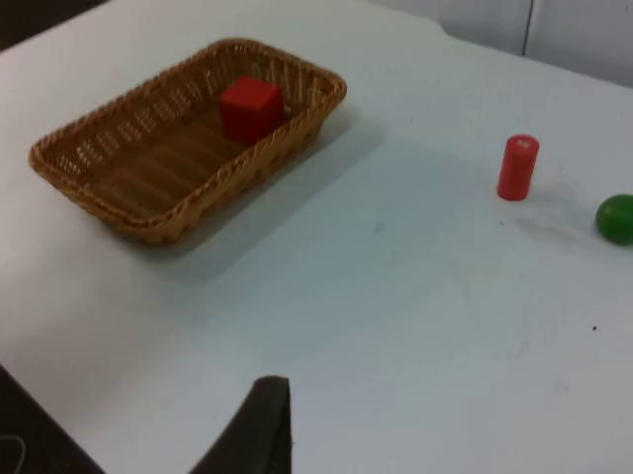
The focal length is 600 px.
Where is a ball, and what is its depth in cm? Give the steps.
Pixel: (618, 218)
Edge pixels: (614, 196), (614, 243)
Apparent size = 243 - 196 = 47 px
Actual size ≈ 4.1 cm
Distance from the camera = focal length × actual size / apparent size = 600 × 4.1 / 47 = 52.3 cm
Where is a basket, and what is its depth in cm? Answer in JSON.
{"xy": [248, 163], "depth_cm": 56.8}
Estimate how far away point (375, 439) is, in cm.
42.5
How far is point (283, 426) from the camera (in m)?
0.093
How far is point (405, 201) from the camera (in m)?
0.594
